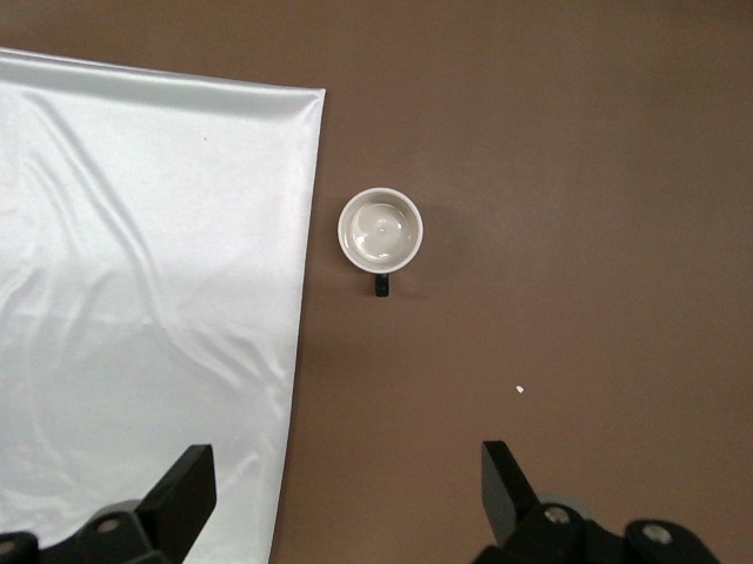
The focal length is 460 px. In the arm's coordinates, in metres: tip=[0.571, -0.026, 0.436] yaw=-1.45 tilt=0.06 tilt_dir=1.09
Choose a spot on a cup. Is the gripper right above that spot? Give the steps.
Cup: pixel (380, 226)
Spot straight below the gripper: (384, 301)
Gap right in the image ≈ -0.003 m
Gap up in the image ≈ 0.098 m
Image right, in the arm's axes = (cos(yaw), sin(yaw)) = (cos(-1.45), sin(-1.45)) = (0.121, -0.993)
Image up, in the arm's axes = (-sin(yaw), cos(yaw)) = (0.993, 0.121)
Move = gap right × image right + gap up × image up = -0.003 × (0.121, -0.993) + 0.098 × (0.993, 0.121) = (0.097, 0.015) m
Target = tip + move = (0.571, -0.026) + (0.097, 0.015) = (0.668, -0.011) m
Length of the move = √(0.097² + 0.015²) = 0.098 m
Lined up (within 0.02 m)? 0.098 ≥ 0.02, so no
